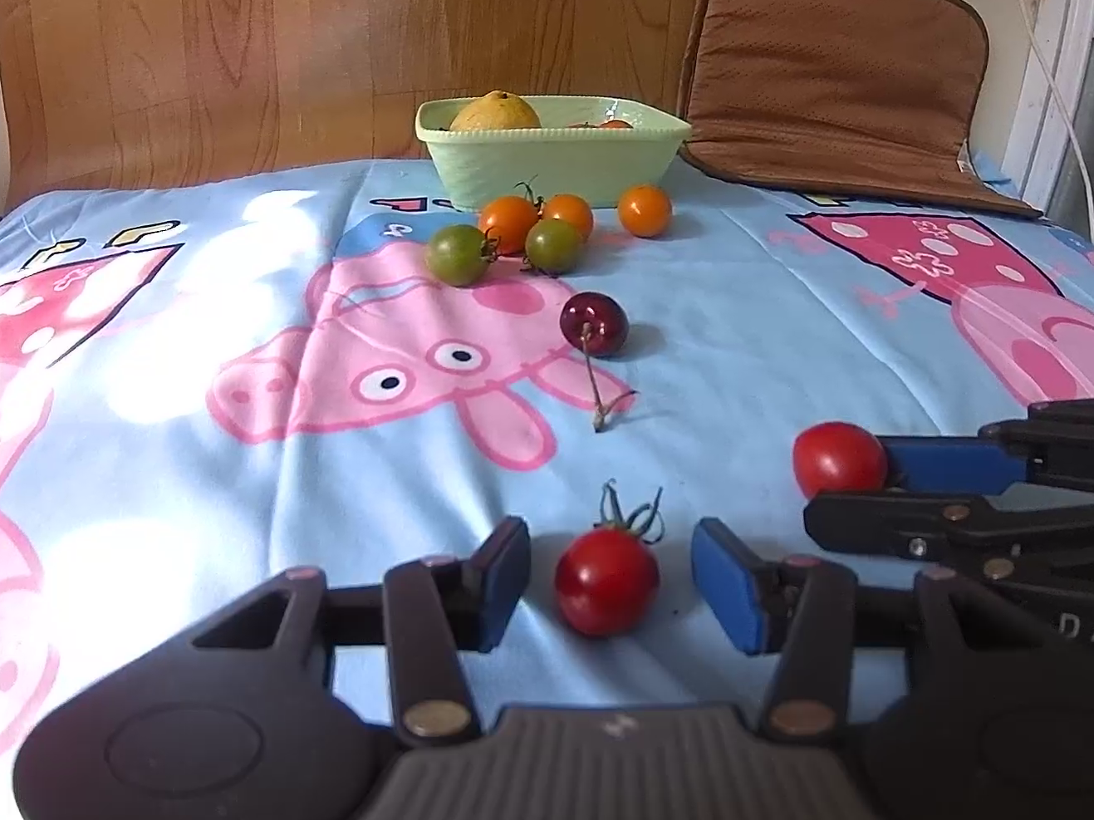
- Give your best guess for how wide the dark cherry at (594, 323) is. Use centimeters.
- 3 centimeters
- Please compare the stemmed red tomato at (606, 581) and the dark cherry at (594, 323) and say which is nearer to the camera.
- the stemmed red tomato
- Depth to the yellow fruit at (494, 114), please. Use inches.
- 15 inches
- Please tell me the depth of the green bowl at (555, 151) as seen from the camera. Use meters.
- 0.34 meters
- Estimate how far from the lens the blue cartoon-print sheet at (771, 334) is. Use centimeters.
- 27 centimeters
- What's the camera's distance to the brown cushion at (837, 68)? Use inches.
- 21 inches
